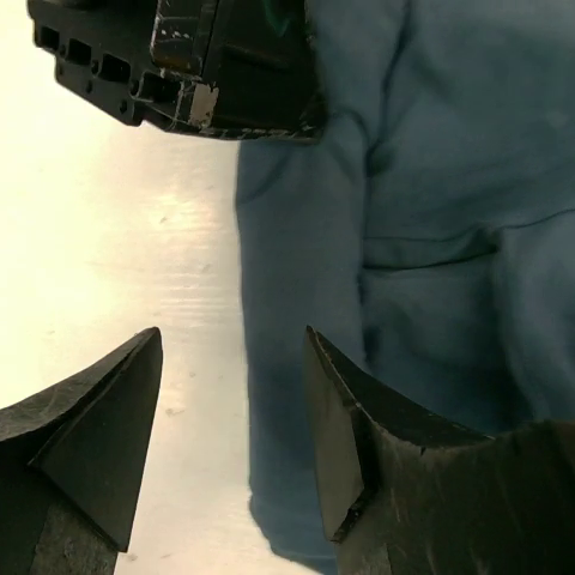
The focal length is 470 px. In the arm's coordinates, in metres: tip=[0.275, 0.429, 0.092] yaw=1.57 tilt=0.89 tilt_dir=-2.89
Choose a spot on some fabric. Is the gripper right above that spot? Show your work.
Fabric: pixel (443, 236)
Where the gripper would land: (271, 326)
Gap right in the image ≈ 0.068 m
Gap up in the image ≈ 0.037 m
Image right, in the arm's axes = (cos(yaw), sin(yaw)) = (cos(1.57), sin(1.57)) = (0.001, 1.000)
Image up, in the arm's axes = (-sin(yaw), cos(yaw)) = (-1.000, 0.001)
Move = gap right × image right + gap up × image up = 0.068 × (0.001, 1.000) + 0.037 × (-1.000, 0.001) = (-0.037, 0.068) m
Goal = tip + move = (0.275, 0.429) + (-0.037, 0.068) = (0.238, 0.497) m
Length of the move = √((-0.037)² + 0.068²) = 0.077 m
Lined up (within 0.02 m)? 0.077 ≥ 0.02, so no
